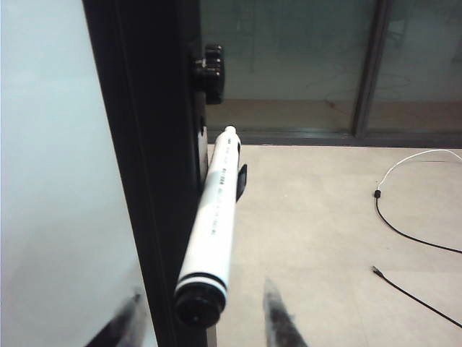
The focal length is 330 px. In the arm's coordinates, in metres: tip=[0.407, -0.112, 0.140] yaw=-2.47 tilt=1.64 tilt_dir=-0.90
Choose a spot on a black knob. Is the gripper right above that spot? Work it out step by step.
Black knob: at (209, 72)
Where the gripper would land: (204, 300)
Error right in the picture: about -0.001 m
Error up in the picture: about 0.053 m
Picture right, in the arm's axes = (cos(yaw), sin(yaw)) = (cos(-2.47), sin(-2.47)) = (-0.783, -0.622)
Picture up, in the arm's axes = (-sin(yaw), cos(yaw)) = (0.622, -0.783)
Move = error right * picture right + error up * picture up = -0.001 * (-0.783, -0.622) + 0.053 * (0.622, -0.783) = (0.034, -0.041) m
Target = tip + move = (0.407, -0.112) + (0.034, -0.041) = (0.441, -0.153) m
Distance to move = sqrt(0.034^2 + (-0.041)^2) = 0.053 m
Lined up (within 0.02 m)? 0.053 >= 0.02, so no
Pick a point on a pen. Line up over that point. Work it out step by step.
Pen: at (215, 220)
Where the gripper would land: (204, 300)
Error right in the picture: about 0.001 m
Error up in the picture: about 0.030 m
Picture right, in the arm's axes = (cos(yaw), sin(yaw)) = (cos(-2.47), sin(-2.47)) = (-0.783, -0.622)
Picture up, in the arm's axes = (-sin(yaw), cos(yaw)) = (0.622, -0.783)
Move = error right * picture right + error up * picture up = 0.001 * (-0.783, -0.622) + 0.030 * (0.622, -0.783) = (0.018, -0.024) m
Target = tip + move = (0.407, -0.112) + (0.018, -0.024) = (0.425, -0.136) m
Distance to move = sqrt(0.018^2 + (-0.024)^2) = 0.030 m
Lined up already (within 0.02 m)? 0.030 >= 0.02, so no
